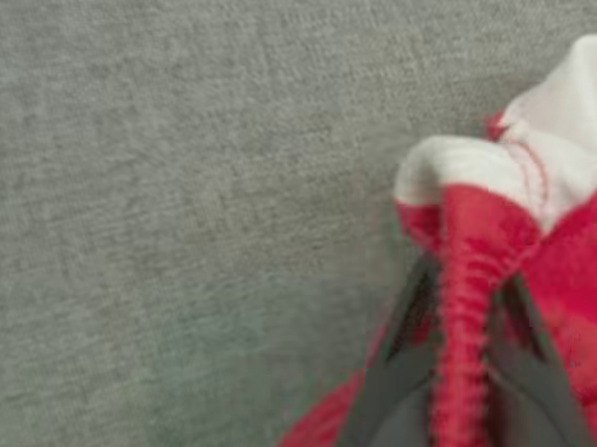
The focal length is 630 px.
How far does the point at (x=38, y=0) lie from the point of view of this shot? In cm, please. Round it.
11
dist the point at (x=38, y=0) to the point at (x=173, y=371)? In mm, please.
63
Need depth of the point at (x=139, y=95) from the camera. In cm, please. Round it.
11
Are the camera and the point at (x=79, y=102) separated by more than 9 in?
No.
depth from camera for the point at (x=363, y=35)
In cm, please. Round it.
12
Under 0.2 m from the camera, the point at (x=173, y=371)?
Yes.
